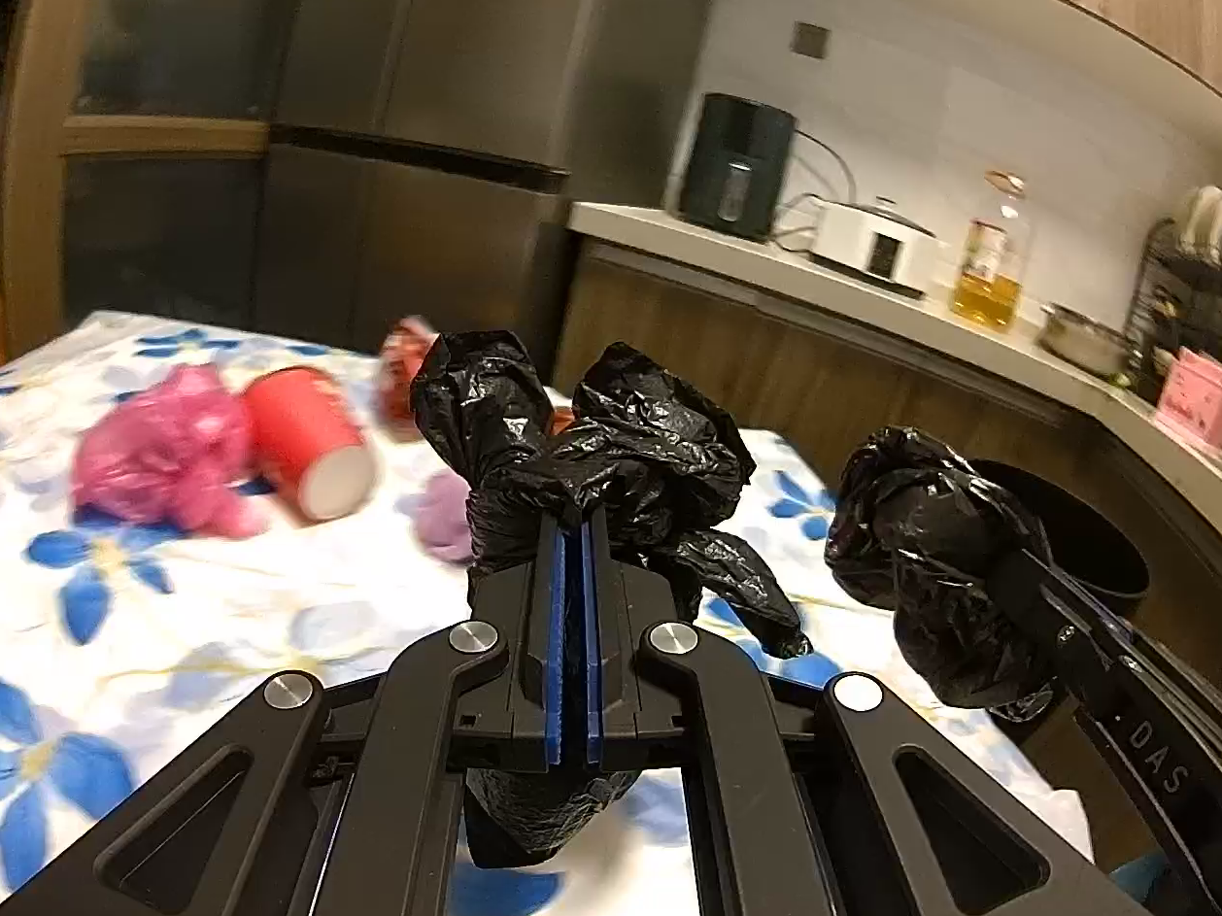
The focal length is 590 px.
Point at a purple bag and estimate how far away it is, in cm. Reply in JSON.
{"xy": [446, 518], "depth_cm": 29.7}
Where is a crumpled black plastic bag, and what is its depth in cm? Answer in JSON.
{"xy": [630, 440], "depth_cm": 13.6}
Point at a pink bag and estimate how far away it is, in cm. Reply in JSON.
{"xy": [164, 450], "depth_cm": 24.3}
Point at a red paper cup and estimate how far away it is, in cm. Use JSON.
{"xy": [310, 440], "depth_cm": 29.4}
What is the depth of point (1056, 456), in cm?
75.6
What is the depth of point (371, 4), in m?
0.915
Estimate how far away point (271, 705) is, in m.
0.061
